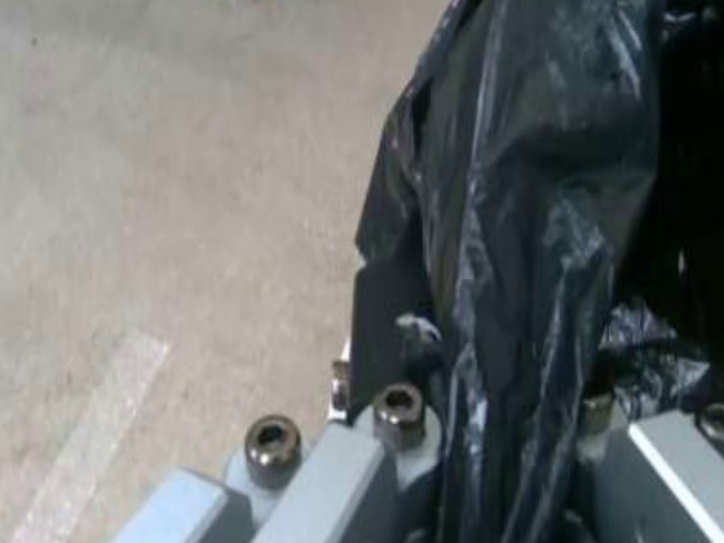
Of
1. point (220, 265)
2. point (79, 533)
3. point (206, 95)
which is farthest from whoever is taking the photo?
point (206, 95)

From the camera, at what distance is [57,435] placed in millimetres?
522

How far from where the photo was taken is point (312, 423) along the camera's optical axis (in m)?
0.49

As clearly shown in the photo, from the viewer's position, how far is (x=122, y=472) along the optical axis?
0.50 metres

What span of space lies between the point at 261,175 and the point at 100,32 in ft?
0.96

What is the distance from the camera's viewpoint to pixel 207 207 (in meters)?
0.61

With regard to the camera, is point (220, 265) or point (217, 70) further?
point (217, 70)

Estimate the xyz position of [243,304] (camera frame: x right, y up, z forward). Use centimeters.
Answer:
(-10.1, -2.1, 55.3)

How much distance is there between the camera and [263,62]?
68.3cm

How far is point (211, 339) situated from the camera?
541 mm

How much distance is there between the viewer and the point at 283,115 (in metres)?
0.65

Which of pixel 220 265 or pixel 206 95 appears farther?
pixel 206 95

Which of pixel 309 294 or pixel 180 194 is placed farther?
pixel 180 194

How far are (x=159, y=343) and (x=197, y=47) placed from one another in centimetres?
28.8

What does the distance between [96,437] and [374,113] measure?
33.1 cm

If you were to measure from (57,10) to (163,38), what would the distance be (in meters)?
0.17

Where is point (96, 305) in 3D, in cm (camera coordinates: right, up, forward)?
(-23.7, -2.3, 57.4)

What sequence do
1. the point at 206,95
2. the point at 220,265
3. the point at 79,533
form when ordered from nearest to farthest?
the point at 79,533 → the point at 220,265 → the point at 206,95

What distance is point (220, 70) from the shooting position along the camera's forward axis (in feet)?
2.26

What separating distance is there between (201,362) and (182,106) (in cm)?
24.2

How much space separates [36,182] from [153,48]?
0.17 metres

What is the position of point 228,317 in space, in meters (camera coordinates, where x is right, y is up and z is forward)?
(-0.114, -0.030, 0.548)

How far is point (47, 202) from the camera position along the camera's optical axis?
640 mm
